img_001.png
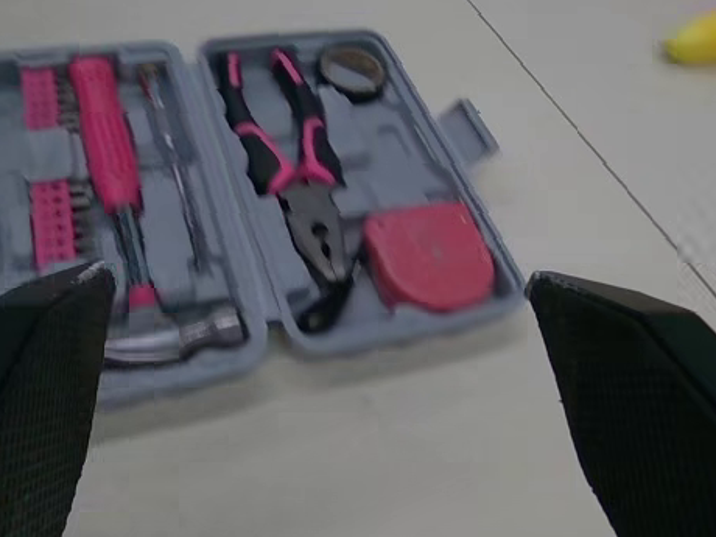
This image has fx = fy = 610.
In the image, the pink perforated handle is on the left.
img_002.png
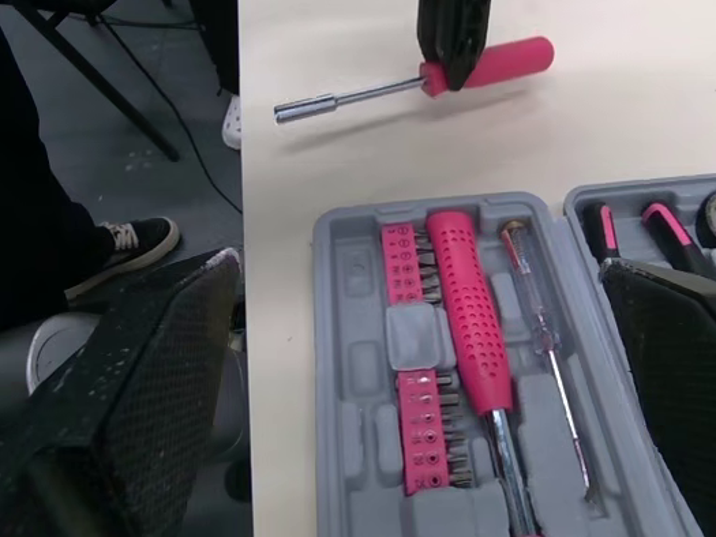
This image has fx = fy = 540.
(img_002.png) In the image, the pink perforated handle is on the right.
